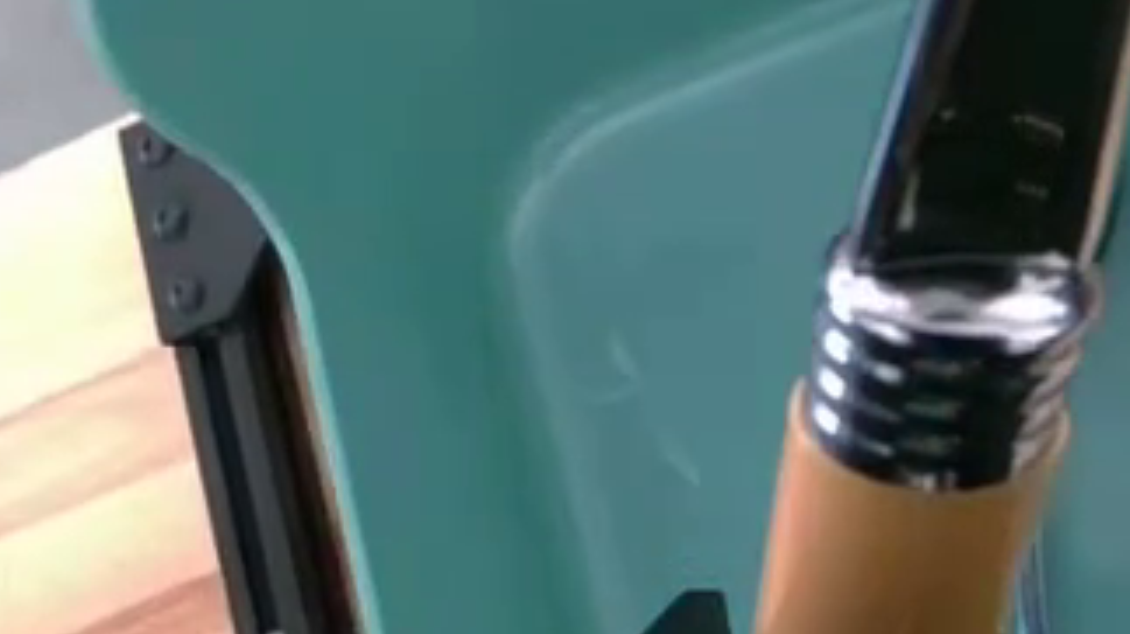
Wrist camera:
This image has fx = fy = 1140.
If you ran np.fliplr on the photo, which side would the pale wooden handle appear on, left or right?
Left

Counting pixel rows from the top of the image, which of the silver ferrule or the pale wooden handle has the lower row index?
The silver ferrule

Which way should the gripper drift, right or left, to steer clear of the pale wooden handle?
Left

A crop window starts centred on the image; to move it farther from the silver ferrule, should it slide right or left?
Left

